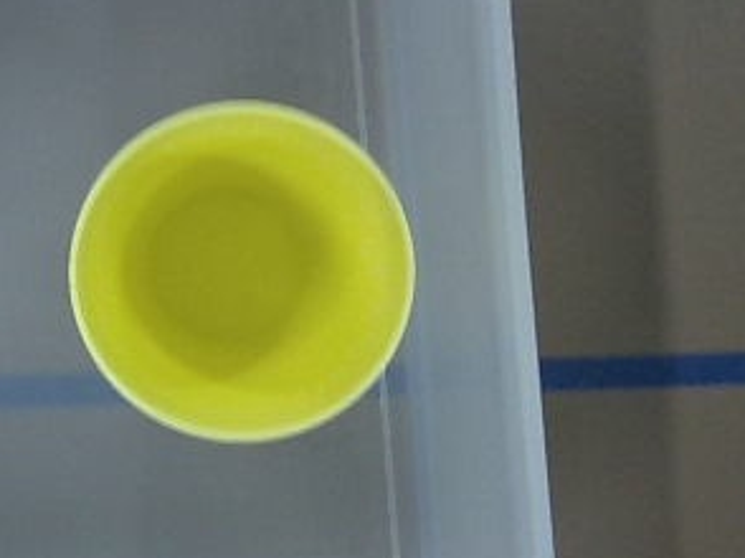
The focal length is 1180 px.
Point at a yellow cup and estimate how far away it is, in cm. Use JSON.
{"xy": [239, 262], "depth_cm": 34.0}
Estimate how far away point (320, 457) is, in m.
0.344
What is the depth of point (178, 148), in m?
0.276
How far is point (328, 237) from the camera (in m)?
0.319
